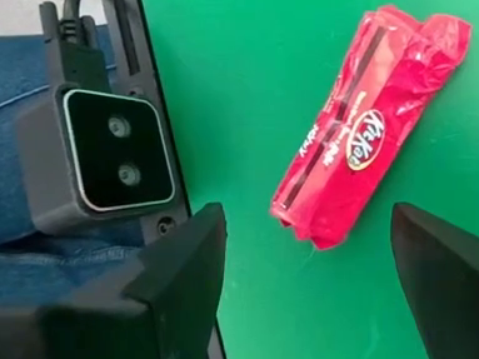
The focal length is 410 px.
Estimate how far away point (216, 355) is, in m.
0.167
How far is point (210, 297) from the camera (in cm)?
8.5
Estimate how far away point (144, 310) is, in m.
0.055
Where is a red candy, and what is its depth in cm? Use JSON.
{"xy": [407, 53], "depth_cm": 12.5}
